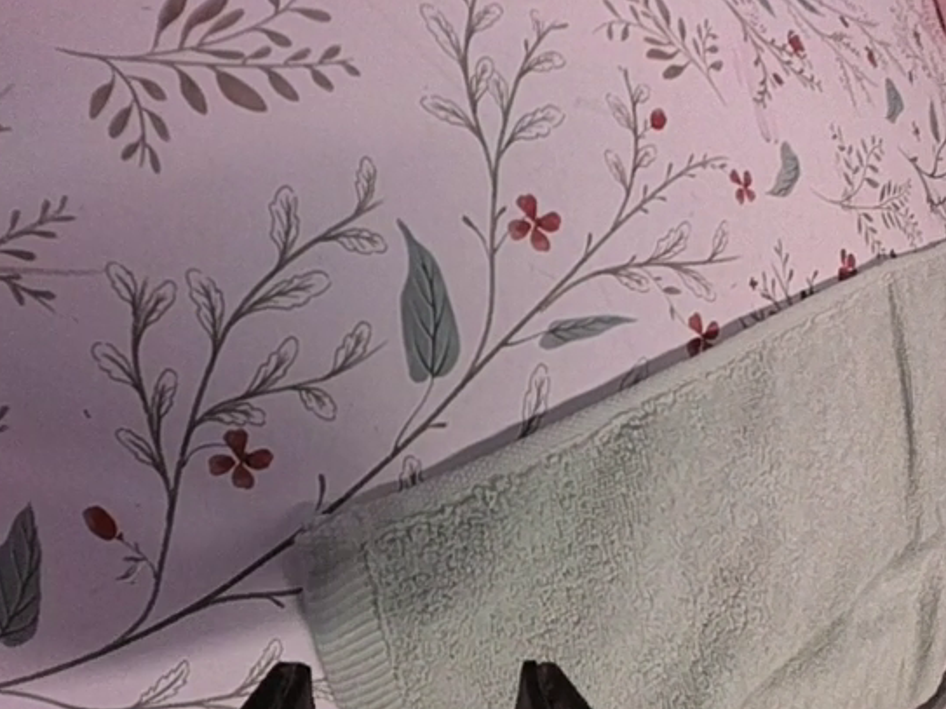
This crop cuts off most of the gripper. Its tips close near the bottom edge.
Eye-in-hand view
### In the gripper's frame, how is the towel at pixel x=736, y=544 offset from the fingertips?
Right by 102 mm, down by 29 mm and forward by 67 mm.

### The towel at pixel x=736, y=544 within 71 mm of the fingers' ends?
No.

